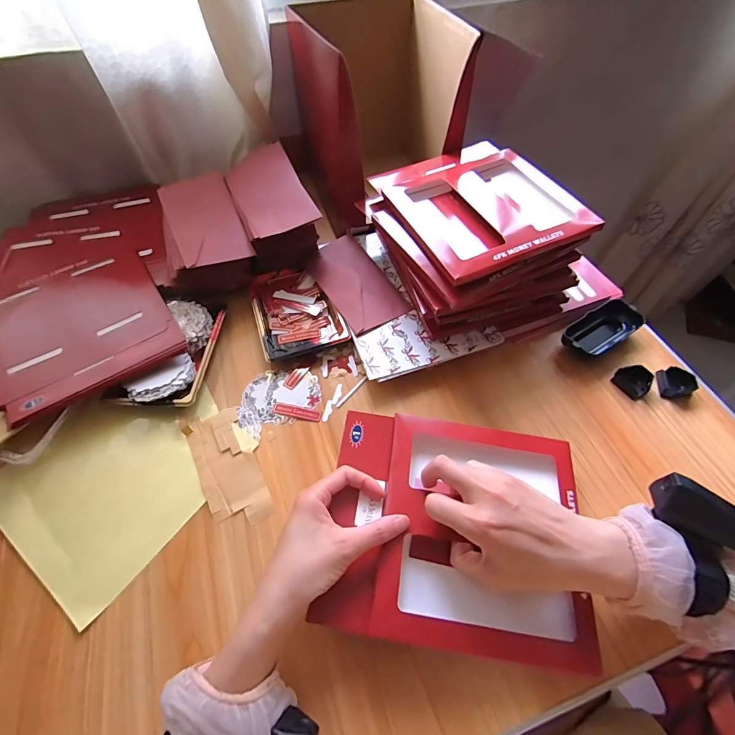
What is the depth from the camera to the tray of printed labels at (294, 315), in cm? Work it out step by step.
Edges: (288, 269), (309, 354)
True span parallel to the image plane ≈ 12.4 cm
Span in pixels = √((309 - 288)² + (354 - 269)²) = 88 px
Focal length ≈ 380 px
Depth = focal length × true span / span in pixels = 380 × 12.4 / 88 = 53.5 cm
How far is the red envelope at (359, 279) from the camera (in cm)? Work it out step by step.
Edges: (327, 244), (384, 324)
True span parallel to the image plane ≈ 14.2 cm
Span in pixels = √((384 - 327)² + (324 - 244)²) = 98 px
Depth = focal length × true span / span in pixels = 380 × 14.2 / 98 = 55.1 cm
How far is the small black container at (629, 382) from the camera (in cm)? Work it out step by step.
Edges: (618, 369), (647, 394)
True span parallel to the image plane ≈ 4.7 cm
Span in pixels = √((647 - 618)² + (394 - 369)²) = 38 px
Depth = focal length × true span / span in pixels = 380 × 4.7 / 38 = 47.0 cm
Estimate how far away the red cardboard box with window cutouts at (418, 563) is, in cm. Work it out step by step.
Edges: (308, 611), (601, 661)
True span parallel to the image plane ≈ 27.6 cm
Span in pixels = √((601 - 308)² + (661 - 611)²) = 297 px
Depth = focal length × true span / span in pixels = 380 × 27.6 / 297 = 35.3 cm
